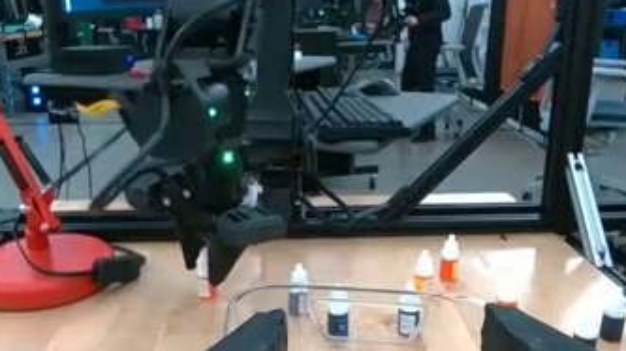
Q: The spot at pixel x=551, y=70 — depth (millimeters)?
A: 728 millimeters
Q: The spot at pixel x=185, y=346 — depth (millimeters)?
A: 515 millimeters
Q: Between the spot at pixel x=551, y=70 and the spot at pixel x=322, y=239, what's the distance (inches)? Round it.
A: 13 inches
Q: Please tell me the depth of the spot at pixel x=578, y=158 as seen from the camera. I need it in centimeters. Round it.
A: 73 centimeters
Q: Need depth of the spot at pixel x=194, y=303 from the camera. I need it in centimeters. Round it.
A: 59 centimeters
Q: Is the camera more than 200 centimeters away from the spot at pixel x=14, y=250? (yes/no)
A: no
